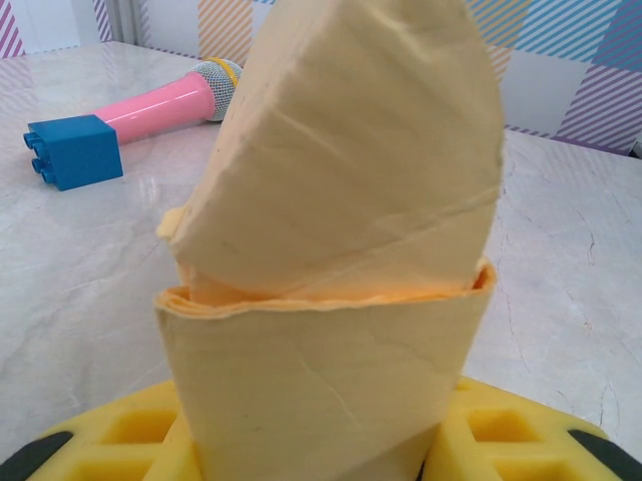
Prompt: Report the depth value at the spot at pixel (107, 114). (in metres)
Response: Approx. 0.275 metres

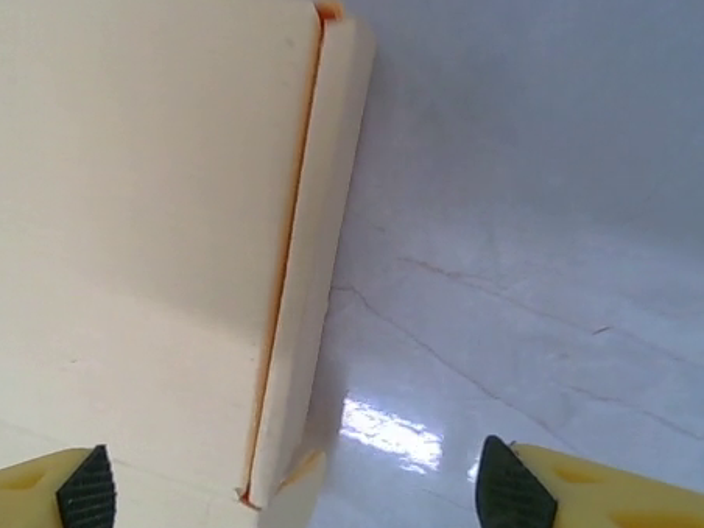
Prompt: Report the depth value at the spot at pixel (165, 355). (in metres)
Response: Approx. 0.126 metres

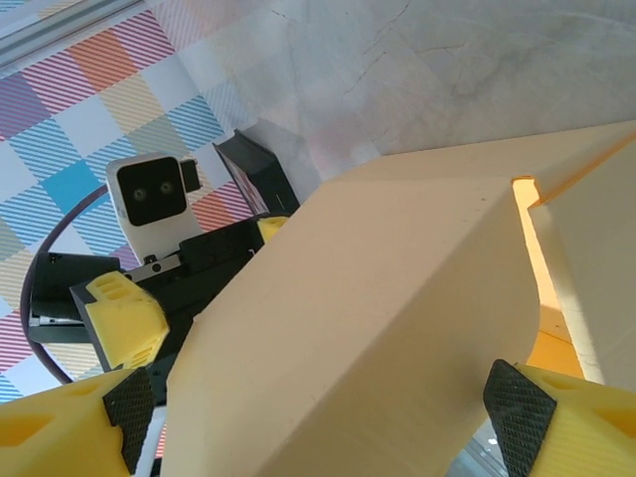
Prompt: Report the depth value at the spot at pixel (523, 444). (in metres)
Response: Approx. 0.078 metres

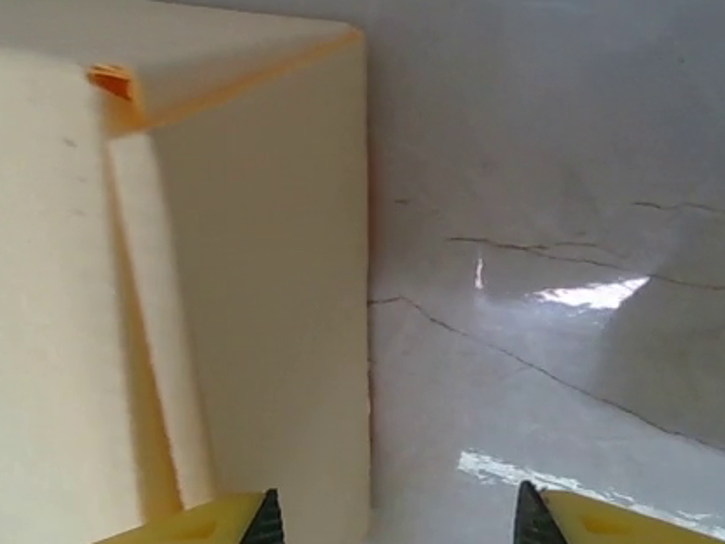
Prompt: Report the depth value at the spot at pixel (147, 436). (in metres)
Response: Approx. 0.090 metres

